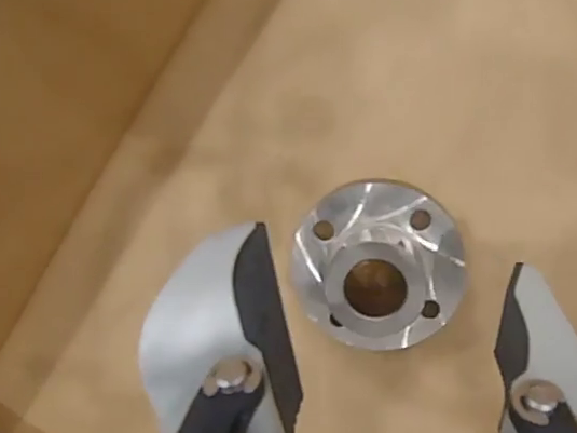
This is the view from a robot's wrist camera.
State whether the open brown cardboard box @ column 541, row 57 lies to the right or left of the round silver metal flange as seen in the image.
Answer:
right
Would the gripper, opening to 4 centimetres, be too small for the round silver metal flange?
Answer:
yes
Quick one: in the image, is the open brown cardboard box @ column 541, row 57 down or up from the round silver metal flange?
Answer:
up
